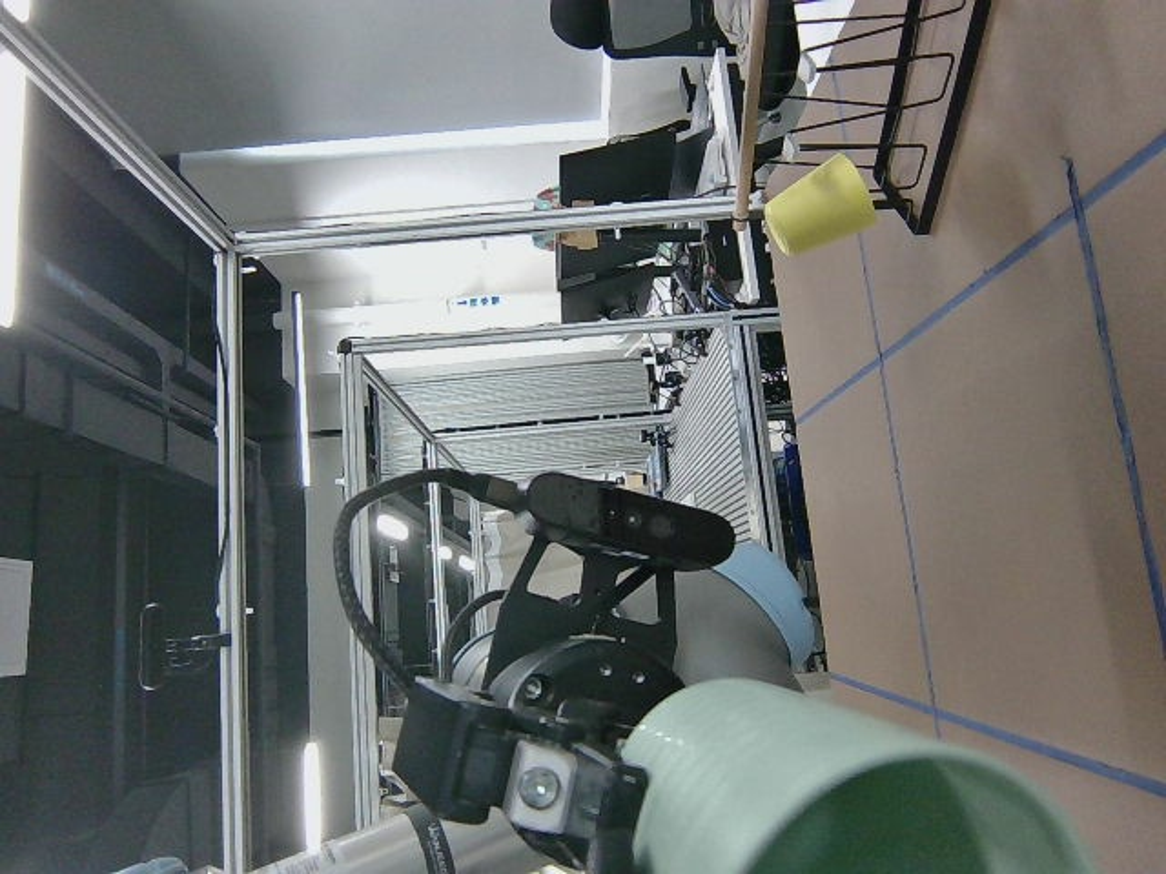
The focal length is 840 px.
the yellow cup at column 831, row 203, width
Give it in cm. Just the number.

6.3

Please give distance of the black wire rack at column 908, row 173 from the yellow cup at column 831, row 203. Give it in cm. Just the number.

14.7

